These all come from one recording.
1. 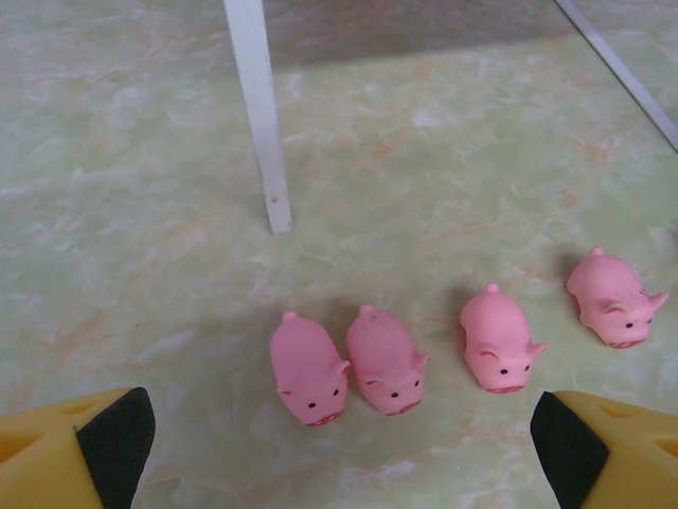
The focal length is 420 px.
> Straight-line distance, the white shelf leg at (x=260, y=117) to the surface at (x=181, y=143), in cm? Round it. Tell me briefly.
Roughly 13 cm.
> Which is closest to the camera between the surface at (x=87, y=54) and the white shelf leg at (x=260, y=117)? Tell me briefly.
The white shelf leg at (x=260, y=117) is nearer the lens.
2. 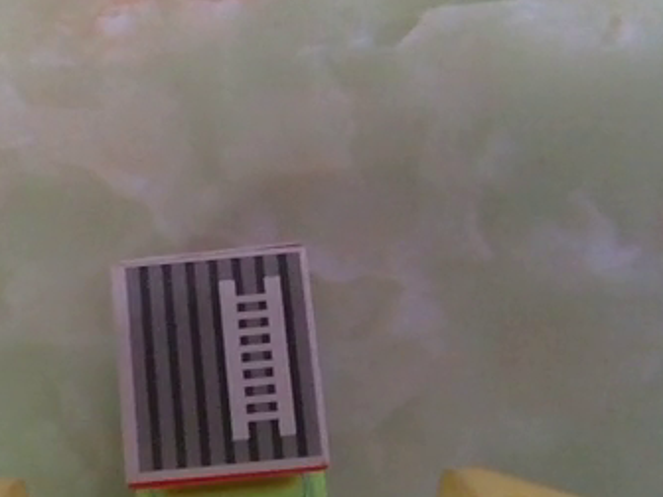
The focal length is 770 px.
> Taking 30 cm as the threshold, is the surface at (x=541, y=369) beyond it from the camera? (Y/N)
N.
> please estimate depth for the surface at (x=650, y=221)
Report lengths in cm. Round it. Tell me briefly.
It's 15 cm away.
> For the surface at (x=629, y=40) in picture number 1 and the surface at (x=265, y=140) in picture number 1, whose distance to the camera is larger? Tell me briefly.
Probably the surface at (x=629, y=40) in picture number 1.
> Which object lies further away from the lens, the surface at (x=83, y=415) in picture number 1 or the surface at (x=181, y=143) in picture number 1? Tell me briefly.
The surface at (x=181, y=143) in picture number 1, it's more distant.
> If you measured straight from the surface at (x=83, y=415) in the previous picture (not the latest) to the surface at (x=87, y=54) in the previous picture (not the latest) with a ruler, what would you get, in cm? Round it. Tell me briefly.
Estimated: 33 cm.
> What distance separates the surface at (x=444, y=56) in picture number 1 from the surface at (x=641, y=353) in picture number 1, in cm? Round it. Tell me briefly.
I'd say 25 cm.
